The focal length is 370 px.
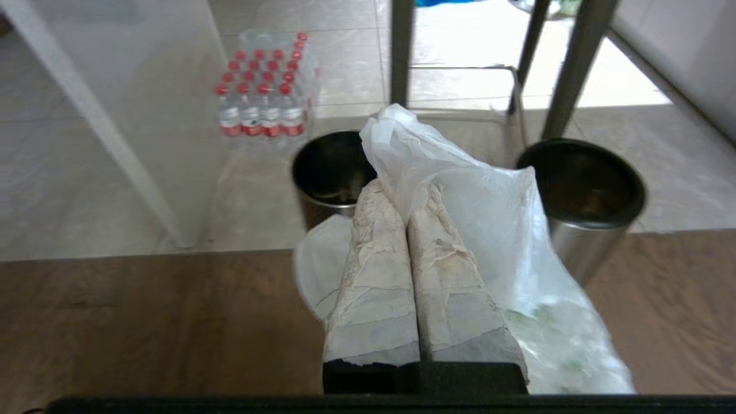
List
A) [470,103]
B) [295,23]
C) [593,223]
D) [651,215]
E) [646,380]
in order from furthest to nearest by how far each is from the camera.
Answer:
[295,23] → [470,103] → [651,215] → [646,380] → [593,223]

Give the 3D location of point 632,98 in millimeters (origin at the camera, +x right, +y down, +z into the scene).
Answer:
(926, -395, 1294)

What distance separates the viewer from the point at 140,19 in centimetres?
73.4

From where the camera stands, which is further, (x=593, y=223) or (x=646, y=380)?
(x=646, y=380)

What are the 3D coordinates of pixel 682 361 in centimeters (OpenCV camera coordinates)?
(61.4, 29.5, 72.3)

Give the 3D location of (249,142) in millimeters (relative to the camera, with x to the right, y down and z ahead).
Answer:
(-382, -216, 1186)

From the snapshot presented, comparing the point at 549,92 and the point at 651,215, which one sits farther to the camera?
the point at 549,92

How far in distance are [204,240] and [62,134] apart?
0.78 m

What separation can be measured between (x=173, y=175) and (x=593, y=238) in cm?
84.5

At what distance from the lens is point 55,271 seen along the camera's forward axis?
0.90 m

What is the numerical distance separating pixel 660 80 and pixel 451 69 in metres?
0.78

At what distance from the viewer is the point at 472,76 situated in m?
1.40

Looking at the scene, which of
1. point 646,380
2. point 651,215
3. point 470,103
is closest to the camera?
point 646,380

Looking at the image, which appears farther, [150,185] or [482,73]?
[482,73]

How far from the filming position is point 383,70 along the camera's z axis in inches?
57.57

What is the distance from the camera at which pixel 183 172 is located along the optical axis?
88.5 cm

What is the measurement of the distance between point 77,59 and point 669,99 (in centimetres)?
167.0

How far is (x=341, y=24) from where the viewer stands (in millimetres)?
1748

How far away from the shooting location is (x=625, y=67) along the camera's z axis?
4.709 ft

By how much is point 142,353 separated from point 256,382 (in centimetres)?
25.7

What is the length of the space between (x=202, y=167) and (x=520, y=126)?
0.97m

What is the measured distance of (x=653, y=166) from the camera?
1.07 meters

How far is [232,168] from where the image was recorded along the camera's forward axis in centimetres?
111.2
